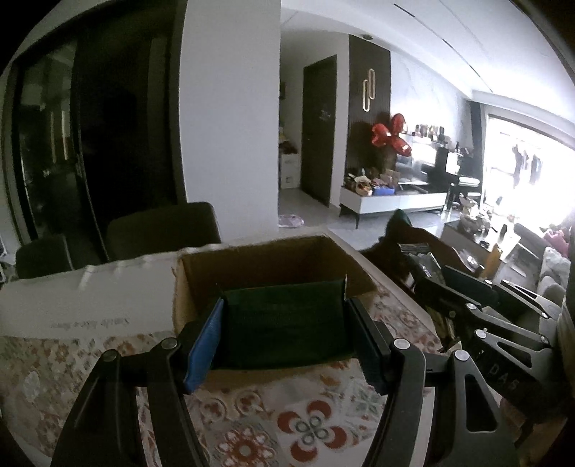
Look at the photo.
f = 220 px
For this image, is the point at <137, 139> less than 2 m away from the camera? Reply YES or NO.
YES
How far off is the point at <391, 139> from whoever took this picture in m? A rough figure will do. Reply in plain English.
About 2.2 m.
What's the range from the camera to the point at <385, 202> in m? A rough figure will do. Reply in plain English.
Roughly 2.3 m.
